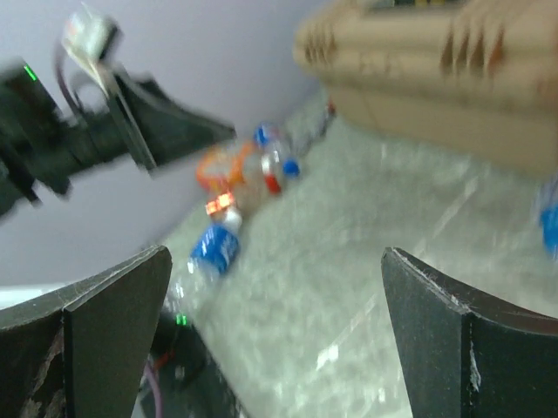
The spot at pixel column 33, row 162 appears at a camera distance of 15.2 inches.
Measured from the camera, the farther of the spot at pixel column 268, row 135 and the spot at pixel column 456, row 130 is the spot at pixel column 268, row 135.
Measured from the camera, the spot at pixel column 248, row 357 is 20.8 inches away.
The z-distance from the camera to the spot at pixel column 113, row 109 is 13.5 inches.
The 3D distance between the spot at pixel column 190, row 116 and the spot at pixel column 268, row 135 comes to 16.8 inches.
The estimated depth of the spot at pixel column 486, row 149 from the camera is 19.2 inches.
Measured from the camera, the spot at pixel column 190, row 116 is 14.4 inches away.
